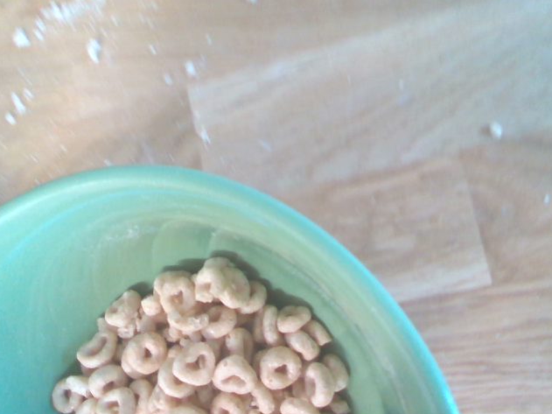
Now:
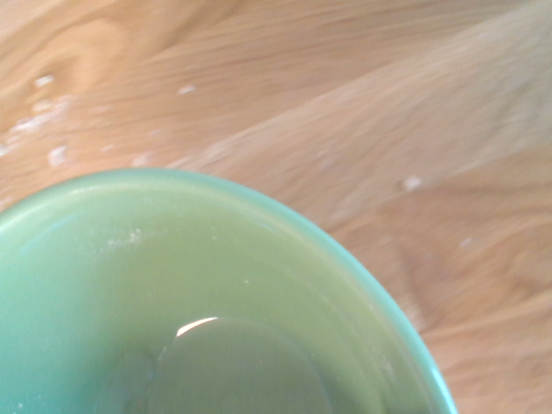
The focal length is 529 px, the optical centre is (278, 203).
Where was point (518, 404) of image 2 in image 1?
out of view
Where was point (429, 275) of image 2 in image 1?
[505, 228]
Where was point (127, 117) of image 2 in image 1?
[179, 18]
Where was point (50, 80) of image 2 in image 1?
out of view
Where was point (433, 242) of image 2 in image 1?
[513, 194]
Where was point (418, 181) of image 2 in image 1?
[503, 128]
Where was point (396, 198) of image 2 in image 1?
[479, 143]
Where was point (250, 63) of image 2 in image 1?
out of view
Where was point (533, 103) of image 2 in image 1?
out of view
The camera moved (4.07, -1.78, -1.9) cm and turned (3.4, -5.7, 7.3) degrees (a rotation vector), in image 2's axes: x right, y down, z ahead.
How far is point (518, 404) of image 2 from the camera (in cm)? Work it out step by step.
Match in image 1: out of view, so can't triangulate
Depth by eye ≈ 17.9 cm
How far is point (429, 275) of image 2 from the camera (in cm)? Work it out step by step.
Match in image 1: (505, 228)
Lens distortion: small
Corrected for the turn = (505, 228) rotated by (-3.4, 5.7, -7.3) degrees = (575, 227)
Parallax in x = 575 − 429 = 146 px
Pixels from centre = 575 − 278 = 297 px
Depth = (focal length × move right − pixels from centre × move ahead) / parallax = (529 × 4.07 − 297 × (-1.9)) / 146 = (2153.03 − (-564.3)) / 146 = 2717.33 / 146 = 18.6 cm
